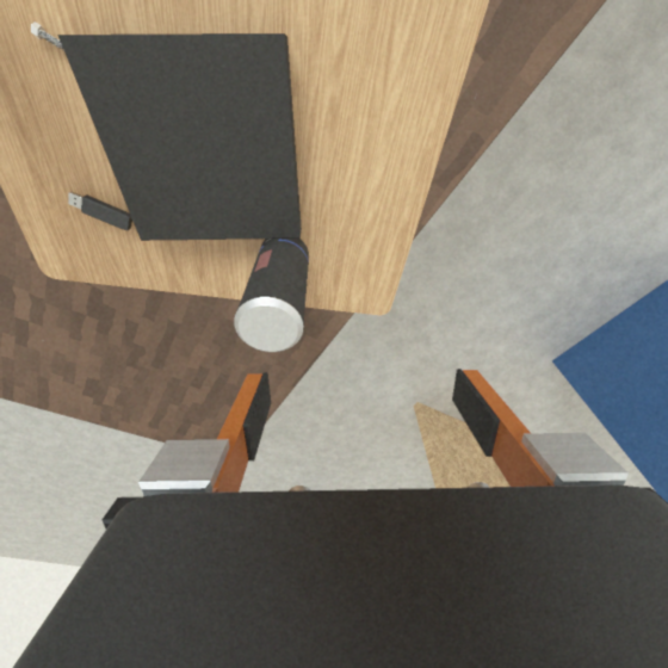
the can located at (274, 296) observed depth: 23.4 cm
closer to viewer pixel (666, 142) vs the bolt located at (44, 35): The bolt located at (44, 35)
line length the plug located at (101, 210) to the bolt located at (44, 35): 12.4 cm
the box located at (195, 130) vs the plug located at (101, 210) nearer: The box
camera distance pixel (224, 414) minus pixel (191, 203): 23.6 cm
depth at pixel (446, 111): 27.1 cm
